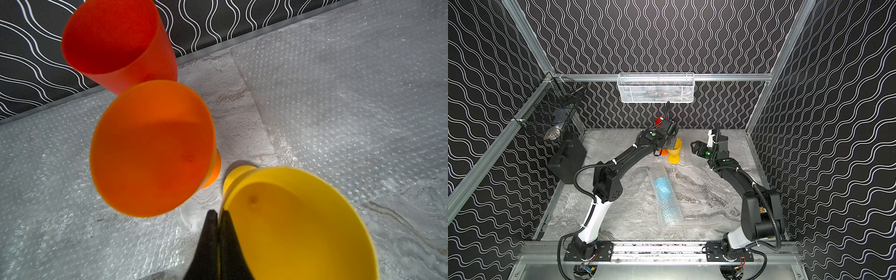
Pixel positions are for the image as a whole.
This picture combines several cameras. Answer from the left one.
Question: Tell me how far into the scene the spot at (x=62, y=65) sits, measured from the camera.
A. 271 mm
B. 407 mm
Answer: A

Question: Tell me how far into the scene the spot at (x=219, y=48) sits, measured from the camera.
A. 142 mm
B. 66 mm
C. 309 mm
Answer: C

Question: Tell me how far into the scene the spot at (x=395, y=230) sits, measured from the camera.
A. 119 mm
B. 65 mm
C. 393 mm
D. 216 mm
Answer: D

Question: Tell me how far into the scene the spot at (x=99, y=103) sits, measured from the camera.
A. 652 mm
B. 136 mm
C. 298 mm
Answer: C

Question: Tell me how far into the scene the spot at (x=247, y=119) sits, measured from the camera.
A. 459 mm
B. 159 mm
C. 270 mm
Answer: C

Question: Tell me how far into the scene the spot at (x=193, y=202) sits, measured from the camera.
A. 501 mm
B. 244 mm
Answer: B

